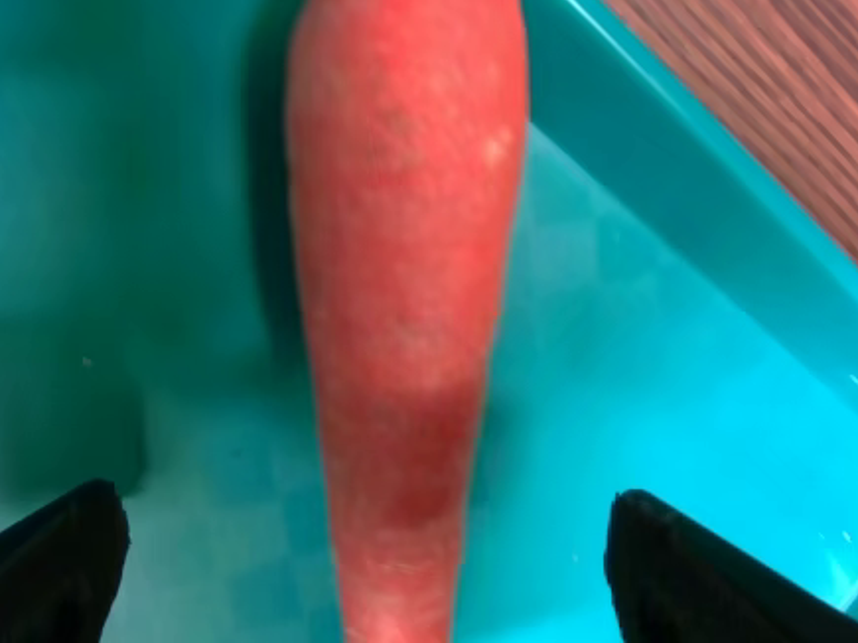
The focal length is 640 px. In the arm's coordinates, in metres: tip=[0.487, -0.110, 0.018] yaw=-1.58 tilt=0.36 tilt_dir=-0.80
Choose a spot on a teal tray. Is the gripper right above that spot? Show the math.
Teal tray: pixel (18, 330)
Spot straight below the gripper: (361, 516)
Error right in the image ≈ -0.049 m
Error up in the image ≈ 0.027 m
Image right, in the arm's axes = (cos(yaw), sin(yaw)) = (cos(-1.58), sin(-1.58)) = (-0.009, -1.000)
Image up, in the arm's axes = (-sin(yaw), cos(yaw)) = (1.000, -0.009)
Move = error right × image right + error up × image up = -0.049 × (-0.009, -1.000) + 0.027 × (1.000, -0.009) = (0.027, 0.049) m
New position = tip + move = (0.487, -0.110) + (0.027, 0.049) = (0.514, -0.061) m
Length of the move = √(0.027² + 0.049²) = 0.056 m
Lined up (within 0.02 m)? 0.056 ≥ 0.02, so no
